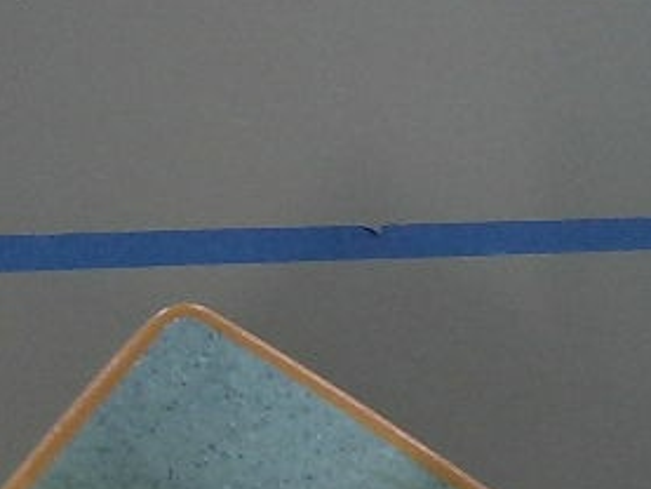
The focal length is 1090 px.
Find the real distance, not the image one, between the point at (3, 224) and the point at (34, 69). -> 4.6 centimeters
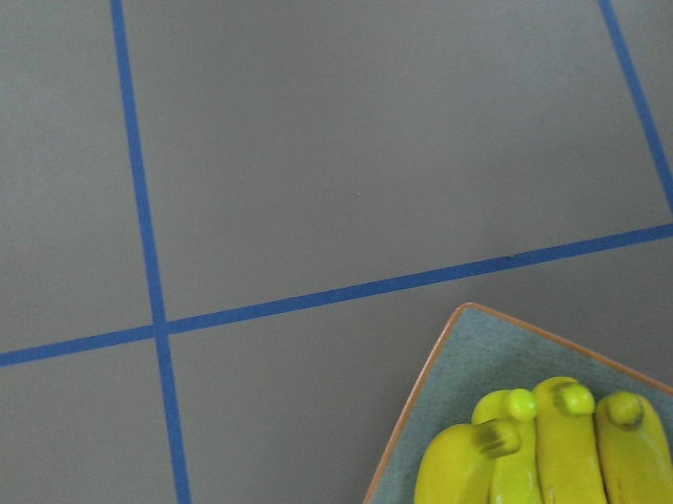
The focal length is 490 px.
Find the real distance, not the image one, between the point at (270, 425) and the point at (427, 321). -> 13.8 centimeters
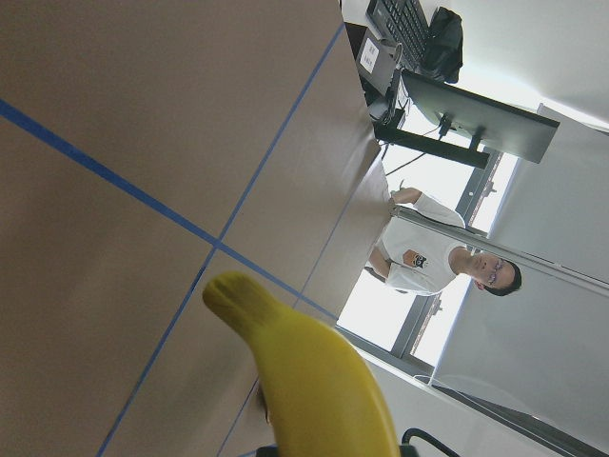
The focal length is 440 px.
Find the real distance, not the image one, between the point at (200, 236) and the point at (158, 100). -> 20.1 centimeters
